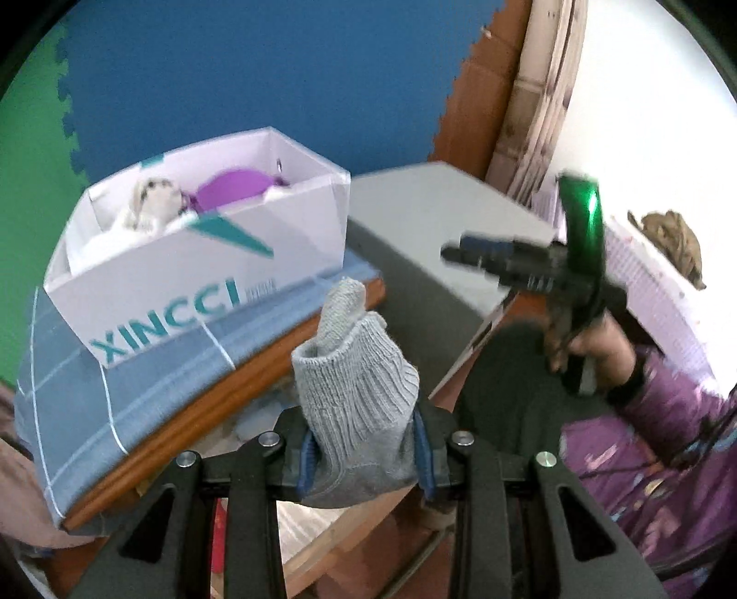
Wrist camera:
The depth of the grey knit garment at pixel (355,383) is 9 centimeters.
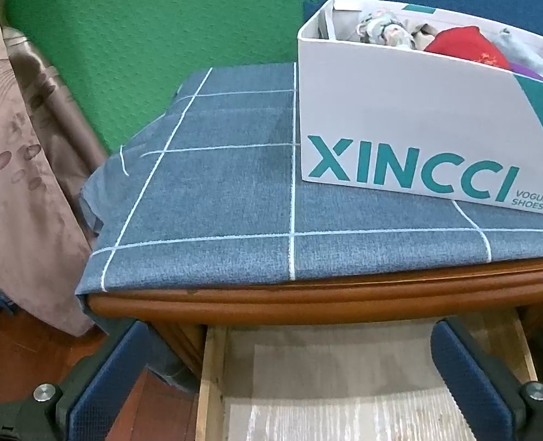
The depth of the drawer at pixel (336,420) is 33 centimeters.
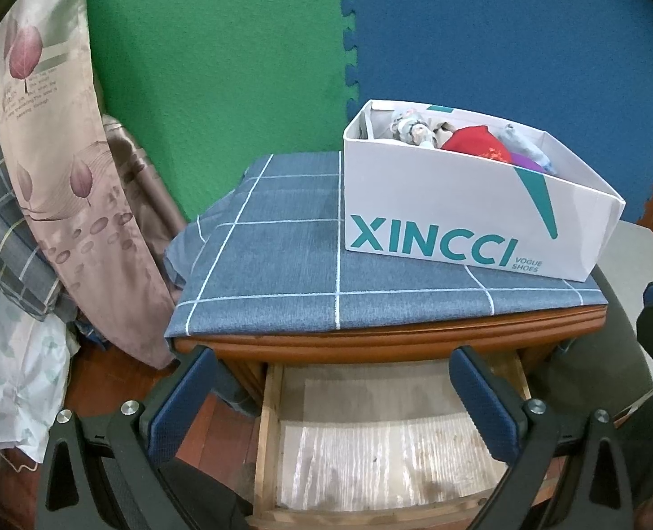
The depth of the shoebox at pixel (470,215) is 22 centimeters.
